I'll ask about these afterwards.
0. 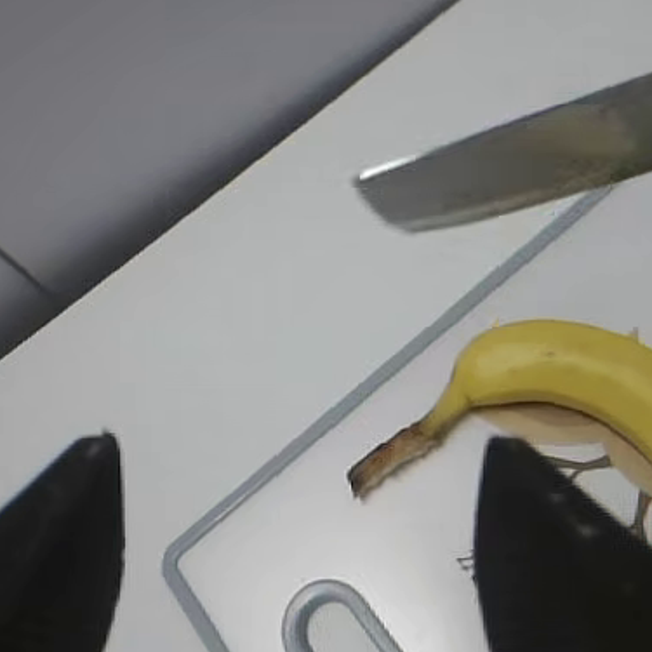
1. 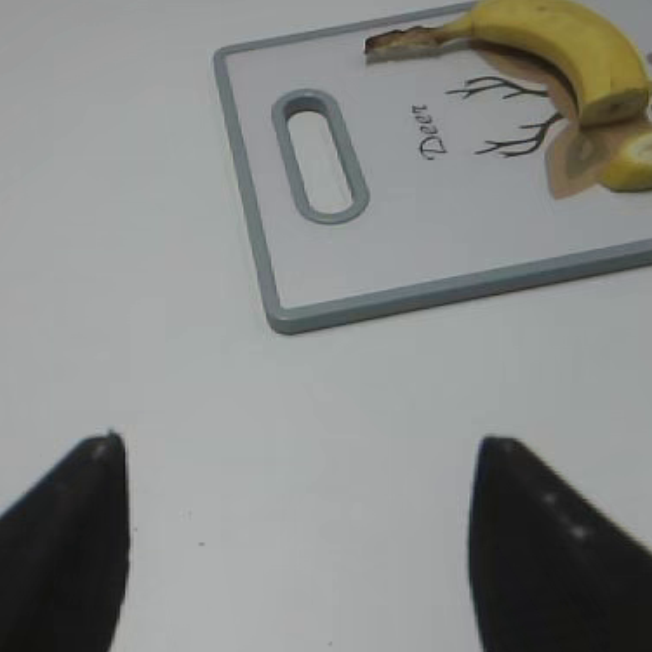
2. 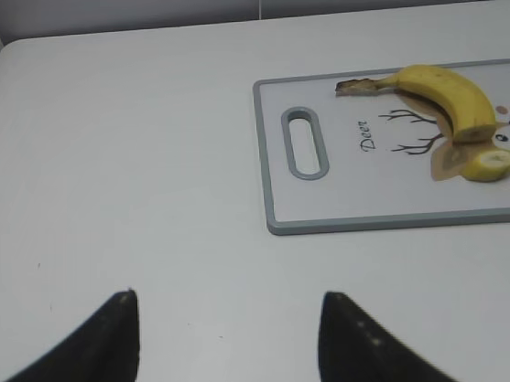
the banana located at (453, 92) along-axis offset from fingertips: 14.6 in
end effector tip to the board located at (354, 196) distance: 13.0 in
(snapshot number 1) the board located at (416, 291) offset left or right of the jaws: right by 2.4 in
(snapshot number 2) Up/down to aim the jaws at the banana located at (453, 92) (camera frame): up
